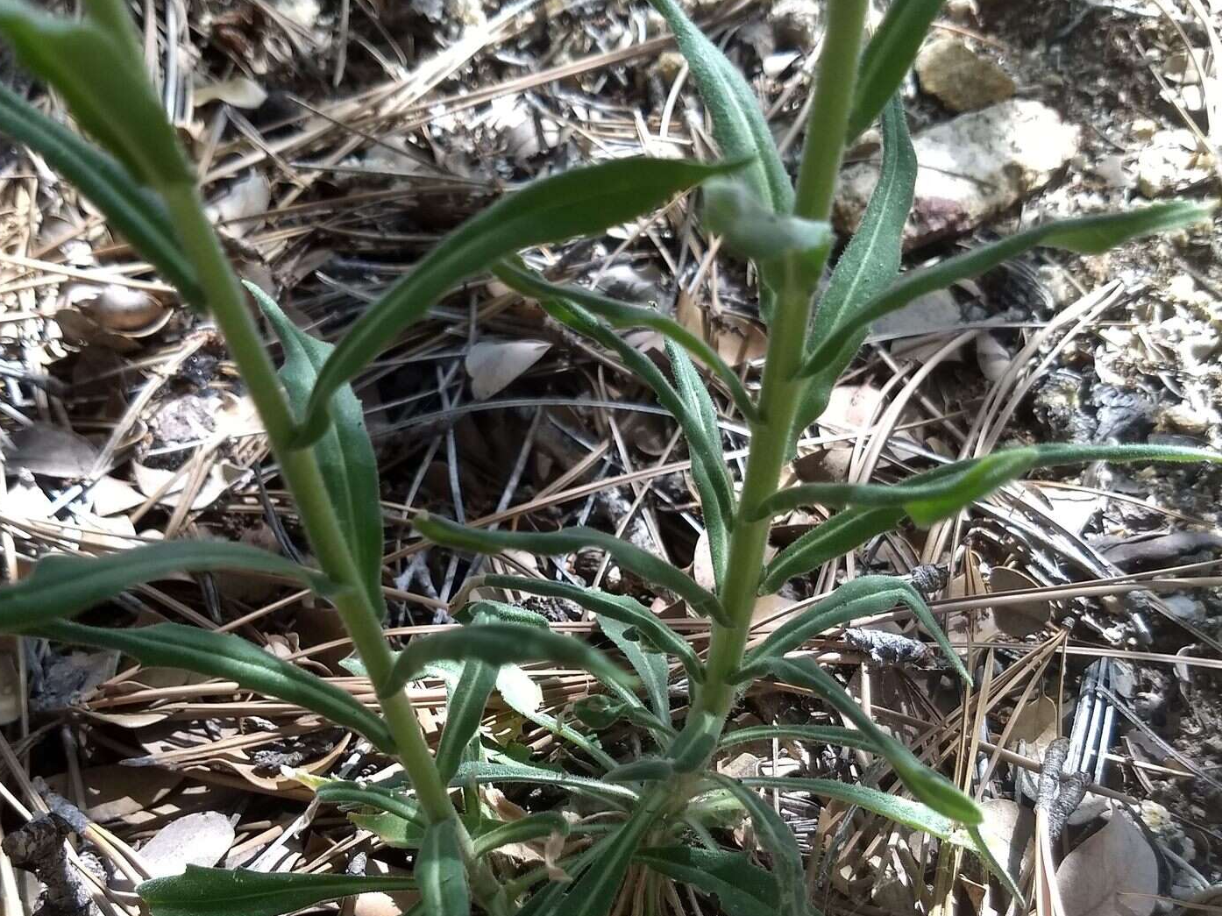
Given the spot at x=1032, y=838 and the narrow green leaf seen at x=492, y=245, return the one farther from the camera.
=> For the spot at x=1032, y=838 versus the narrow green leaf seen at x=492, y=245, the deeper object is the spot at x=1032, y=838.
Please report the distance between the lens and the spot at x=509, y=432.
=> The estimated depth of the spot at x=509, y=432 from the camera is 41.3 centimeters.
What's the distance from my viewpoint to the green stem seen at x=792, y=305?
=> The depth at the green stem seen at x=792, y=305 is 22.8 centimeters.
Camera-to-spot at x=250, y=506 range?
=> The camera is separated from the spot at x=250, y=506 by 39.7 centimeters.
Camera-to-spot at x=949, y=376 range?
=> From where the picture was taken, the spot at x=949, y=376 is about 42.2 centimeters away.
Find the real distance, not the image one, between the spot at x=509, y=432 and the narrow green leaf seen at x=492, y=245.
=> In the real scene, the spot at x=509, y=432 and the narrow green leaf seen at x=492, y=245 are separated by 21.2 centimeters, point to point.
